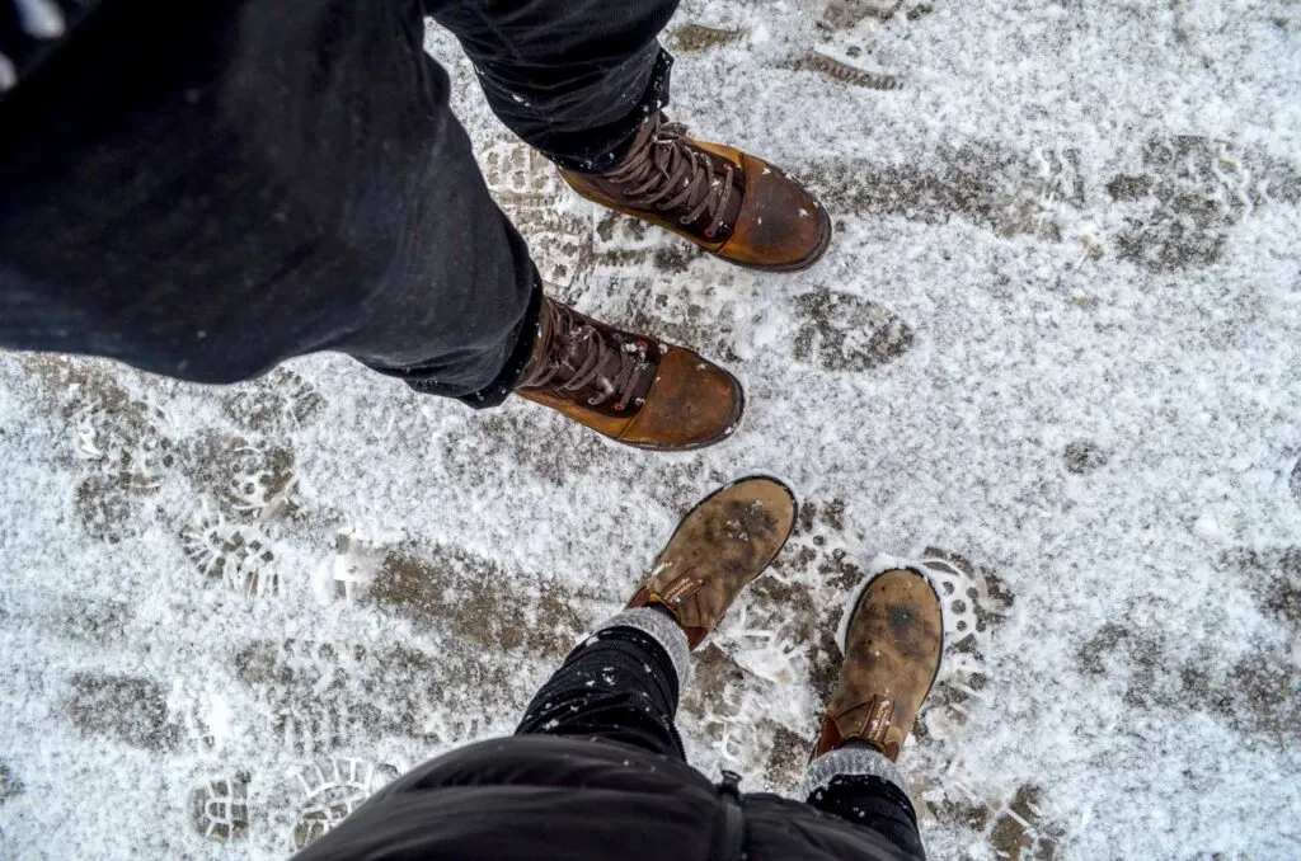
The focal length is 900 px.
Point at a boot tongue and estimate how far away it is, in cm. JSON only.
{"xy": [591, 362], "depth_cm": 79.2}
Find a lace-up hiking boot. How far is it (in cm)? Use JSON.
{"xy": [712, 198], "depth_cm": 82.5}
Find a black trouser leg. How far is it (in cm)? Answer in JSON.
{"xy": [613, 692], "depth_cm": 67.1}
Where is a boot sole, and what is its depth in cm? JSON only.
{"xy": [718, 254], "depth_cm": 86.5}
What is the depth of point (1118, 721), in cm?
82.7
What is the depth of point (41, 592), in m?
0.973
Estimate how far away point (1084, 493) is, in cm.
83.4
